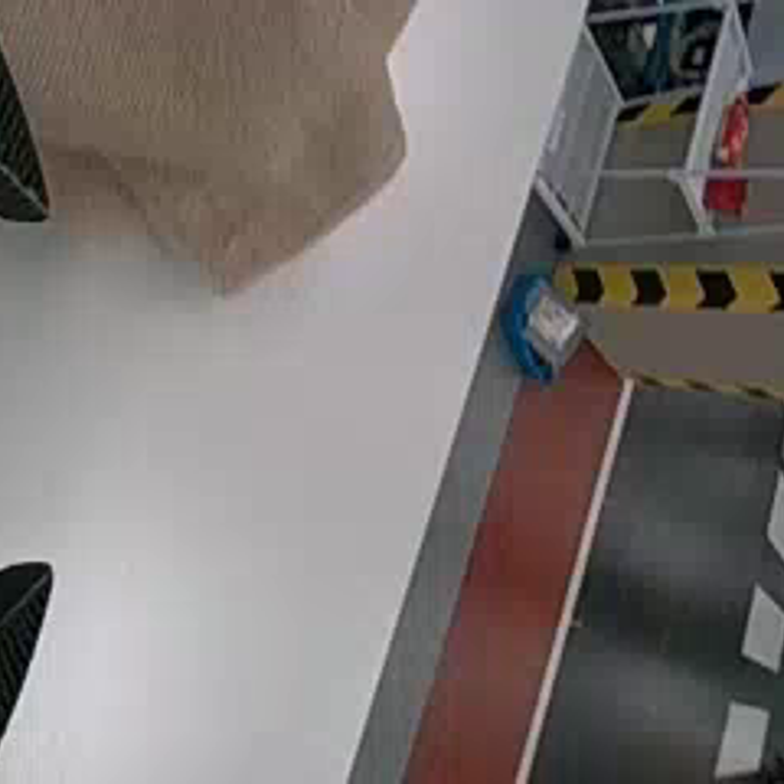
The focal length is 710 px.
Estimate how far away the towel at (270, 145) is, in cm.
30.1
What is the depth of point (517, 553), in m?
2.429
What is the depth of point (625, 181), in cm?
229.2
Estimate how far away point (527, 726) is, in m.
2.665
